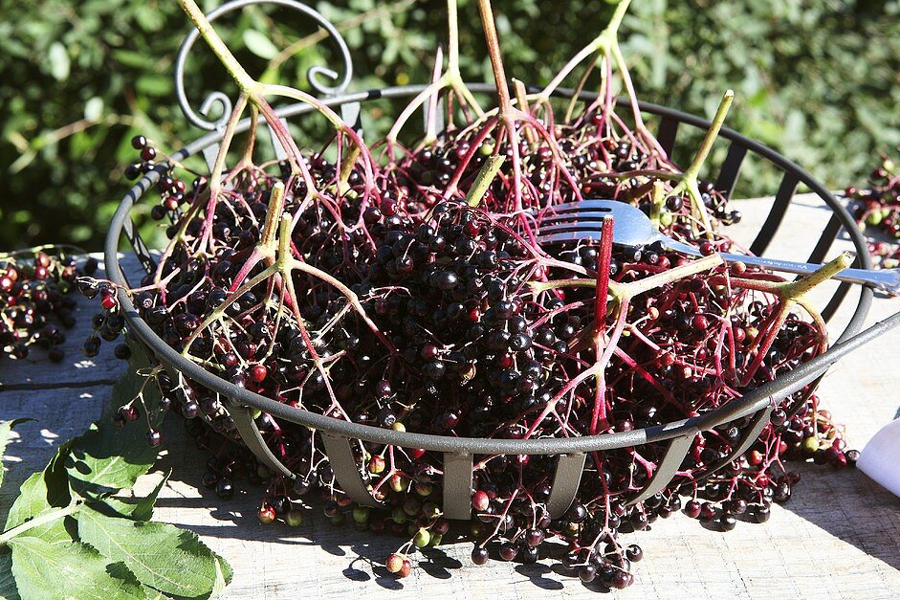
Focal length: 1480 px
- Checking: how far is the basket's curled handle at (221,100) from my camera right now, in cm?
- 70.2 cm
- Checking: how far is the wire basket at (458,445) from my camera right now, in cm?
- 51.5 cm
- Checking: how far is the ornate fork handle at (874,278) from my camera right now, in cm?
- 57.5 cm
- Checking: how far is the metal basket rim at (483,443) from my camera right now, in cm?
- 51.5 cm
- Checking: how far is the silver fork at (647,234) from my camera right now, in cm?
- 59.6 cm
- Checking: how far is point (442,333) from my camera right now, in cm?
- 55.0 cm
